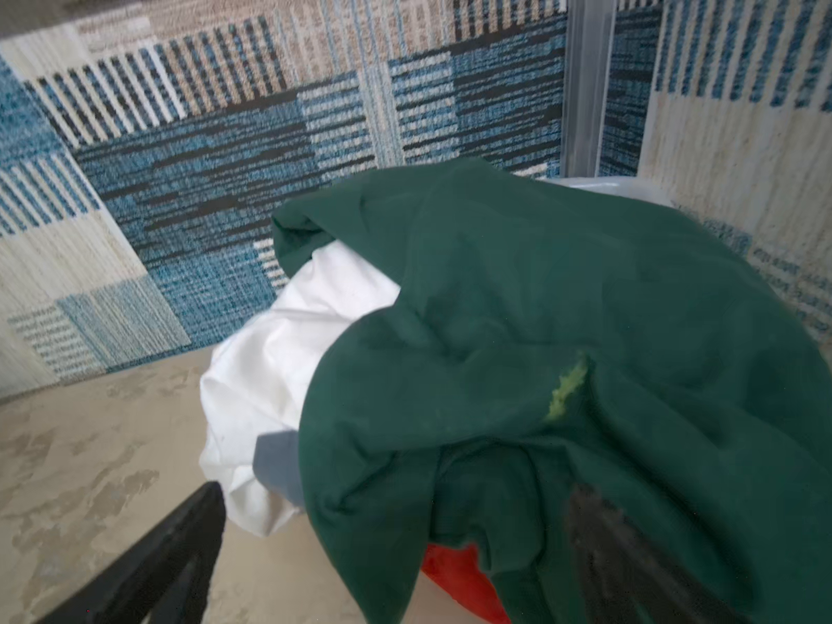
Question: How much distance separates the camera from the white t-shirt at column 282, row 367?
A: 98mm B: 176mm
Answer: B

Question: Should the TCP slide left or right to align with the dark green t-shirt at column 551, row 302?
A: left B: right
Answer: B

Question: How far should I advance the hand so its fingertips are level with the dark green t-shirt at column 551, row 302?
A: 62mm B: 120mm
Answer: B

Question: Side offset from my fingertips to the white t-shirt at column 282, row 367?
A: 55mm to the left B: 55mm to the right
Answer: A

